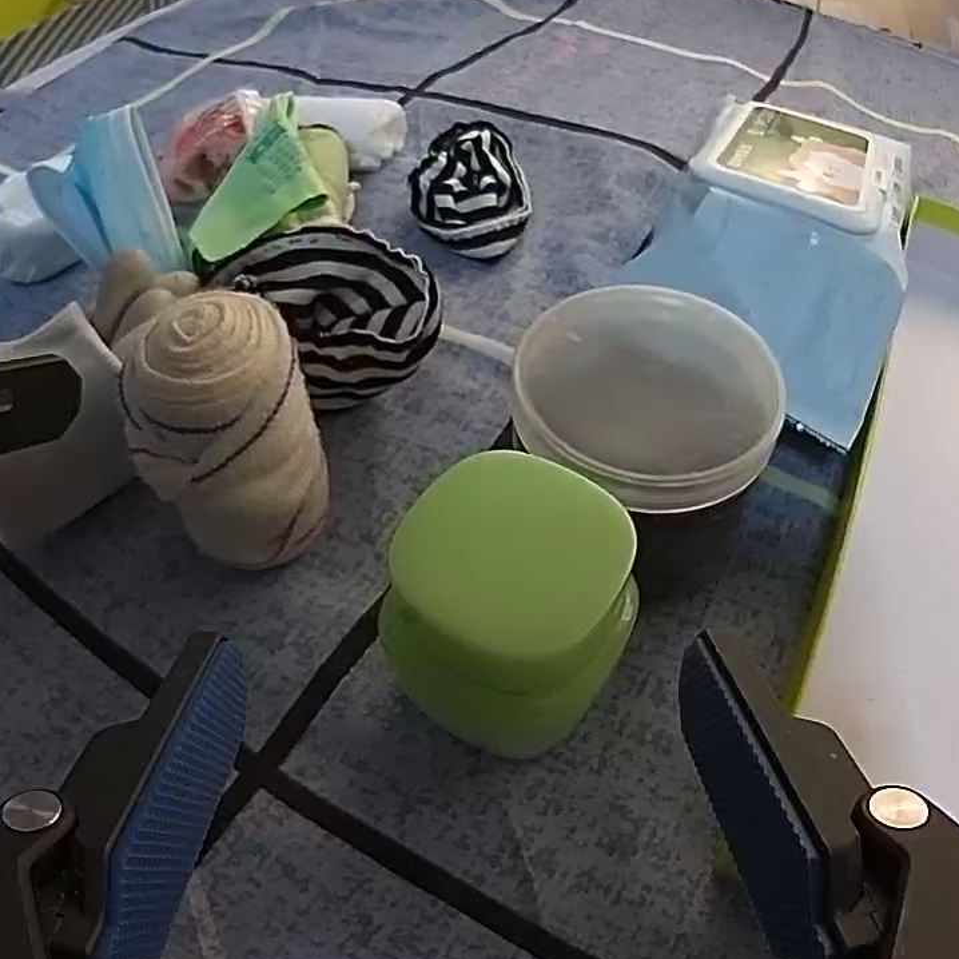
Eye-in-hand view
[request] Moving at the same steady speed straight from the camera, which could the gripper reach last, the small striped ball @ 470,188 or the green square jar?
[reply] the small striped ball
[request] Dragging a cursor across the photo from the right edge to the left edge, which would it pass first, the rolled beige sock @ 227,426 or the green square jar?
[reply] the green square jar
[request] Between saying the rolled beige sock @ 227,426 is on the photo's right and saying it is on the photo's left, which is the mistake, the first or the second?
[reply] the first
[request] Which side of the image, left or right, is farther from the round lidded tub @ 648,393?
[reply] left
[request] In a depth map from this camera where larger values mean farther, would the large striped sock ball @ 347,313 have a larger value than the green square jar?
[reply] yes
